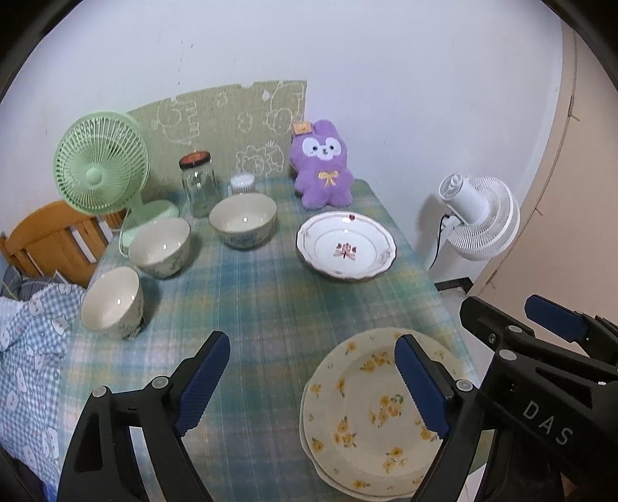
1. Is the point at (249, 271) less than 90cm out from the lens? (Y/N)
Y.
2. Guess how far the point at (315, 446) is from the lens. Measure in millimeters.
Around 189mm.
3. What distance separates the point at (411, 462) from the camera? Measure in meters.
Around 0.183m.
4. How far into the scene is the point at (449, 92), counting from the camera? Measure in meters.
Around 0.463m.
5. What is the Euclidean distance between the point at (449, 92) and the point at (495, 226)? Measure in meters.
Around 0.416m.
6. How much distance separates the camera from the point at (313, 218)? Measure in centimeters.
Around 45.1cm.
